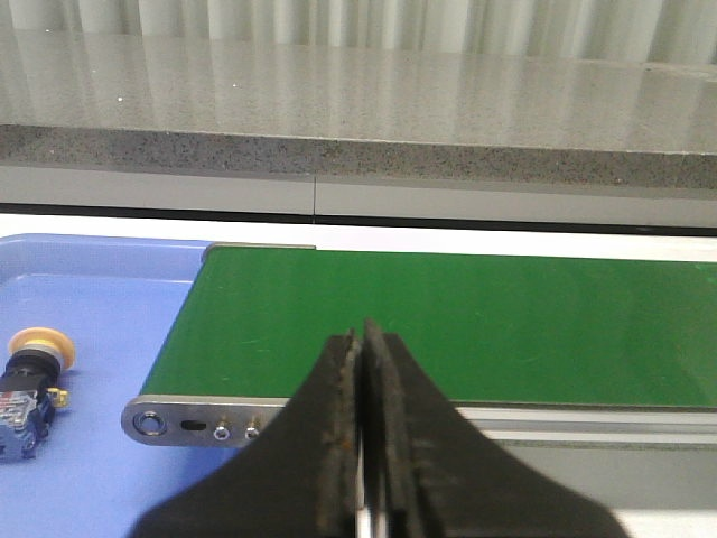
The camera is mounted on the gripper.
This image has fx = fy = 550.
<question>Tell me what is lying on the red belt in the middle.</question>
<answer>The belt is green, and nothing is on it.</answer>
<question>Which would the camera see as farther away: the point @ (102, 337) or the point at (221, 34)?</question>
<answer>the point at (221, 34)</answer>
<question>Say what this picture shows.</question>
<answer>A flat green surface with metal edges, like a conveyor belt, sits on a table in front of a speckled stone ledge, with a dark gripper in the foreground.</answer>
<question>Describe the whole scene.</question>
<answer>A flat green surface with a metal rail along its near edge, resembling a conveyor belt, lies empty across the middle of the view. To its left is a blue area with a small dark device topped by an orange-yellow disc, and behind everything is a speckled stone ledge. The blurry dark shape of a gripper rises from the bottom edge.</answer>
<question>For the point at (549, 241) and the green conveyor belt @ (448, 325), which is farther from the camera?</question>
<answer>the point at (549, 241)</answer>
